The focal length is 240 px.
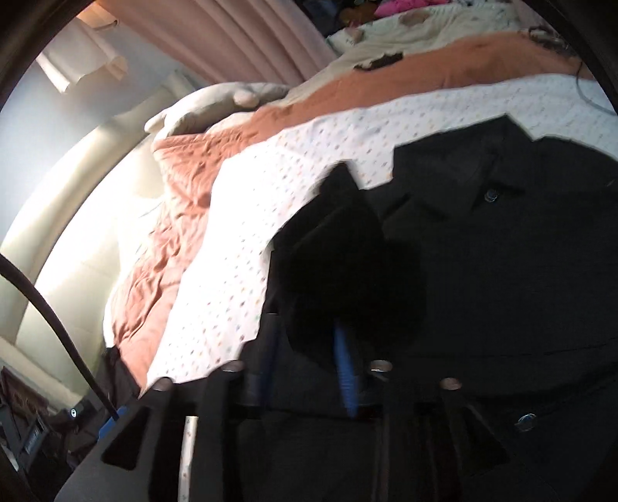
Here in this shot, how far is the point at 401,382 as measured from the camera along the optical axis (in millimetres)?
65

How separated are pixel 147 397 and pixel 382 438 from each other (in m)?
0.07

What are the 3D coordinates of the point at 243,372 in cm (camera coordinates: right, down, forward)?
(-2.2, 3.9, 7.2)

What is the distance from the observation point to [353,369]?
0.07 m

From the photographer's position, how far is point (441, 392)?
0.06 metres

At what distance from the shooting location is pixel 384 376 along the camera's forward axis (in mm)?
68

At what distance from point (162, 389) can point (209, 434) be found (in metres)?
0.03

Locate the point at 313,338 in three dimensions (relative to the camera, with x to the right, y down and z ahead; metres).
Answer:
(0.003, 0.040, 0.111)

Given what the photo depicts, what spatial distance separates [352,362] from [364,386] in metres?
0.01

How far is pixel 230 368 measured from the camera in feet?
0.24

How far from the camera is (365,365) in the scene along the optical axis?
0.248 ft

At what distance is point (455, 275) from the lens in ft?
0.46

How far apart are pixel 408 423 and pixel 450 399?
0.65 inches

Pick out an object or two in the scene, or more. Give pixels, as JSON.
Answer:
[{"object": "black cloth", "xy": [340, 251]}, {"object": "garment", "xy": [502, 263]}]

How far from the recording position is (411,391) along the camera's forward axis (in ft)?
0.20
